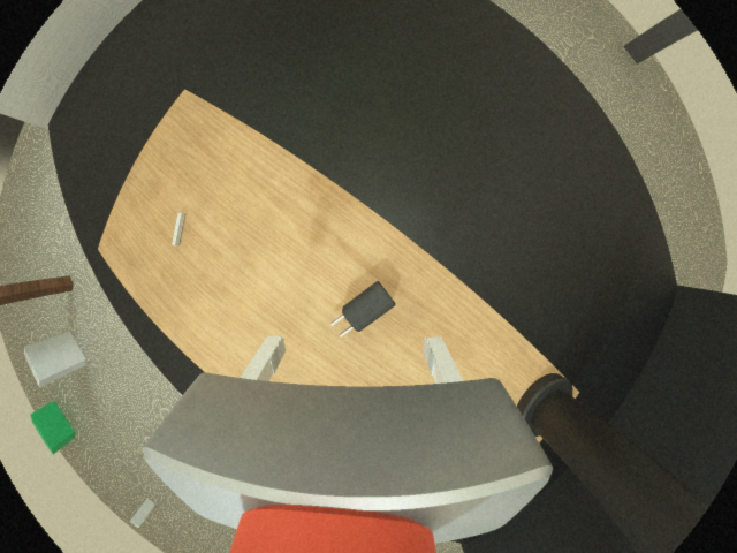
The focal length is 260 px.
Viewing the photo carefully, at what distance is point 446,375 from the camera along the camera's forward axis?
117 millimetres

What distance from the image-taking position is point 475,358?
0.795 feet

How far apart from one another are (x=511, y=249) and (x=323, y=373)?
228 millimetres

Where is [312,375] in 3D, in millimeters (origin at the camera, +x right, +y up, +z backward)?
(-55, -97, -236)

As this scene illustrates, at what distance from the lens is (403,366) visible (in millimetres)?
239

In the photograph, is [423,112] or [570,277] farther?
[570,277]

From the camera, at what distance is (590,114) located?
8.72 inches

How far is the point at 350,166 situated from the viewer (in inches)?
8.66

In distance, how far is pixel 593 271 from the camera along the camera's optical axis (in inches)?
9.50

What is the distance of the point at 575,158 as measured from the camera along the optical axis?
227 millimetres

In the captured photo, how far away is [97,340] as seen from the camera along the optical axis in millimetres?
807

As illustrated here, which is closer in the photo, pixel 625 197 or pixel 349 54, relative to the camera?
pixel 349 54

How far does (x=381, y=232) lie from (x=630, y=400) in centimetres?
55.9

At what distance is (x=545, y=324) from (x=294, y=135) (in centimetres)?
33.7

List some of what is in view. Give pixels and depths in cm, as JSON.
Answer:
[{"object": "plug", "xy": [366, 308], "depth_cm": 20.6}]

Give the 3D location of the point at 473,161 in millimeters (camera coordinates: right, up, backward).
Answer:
(105, 115, -224)

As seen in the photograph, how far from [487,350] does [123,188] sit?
48.0 cm

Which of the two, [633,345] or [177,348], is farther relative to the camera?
[633,345]
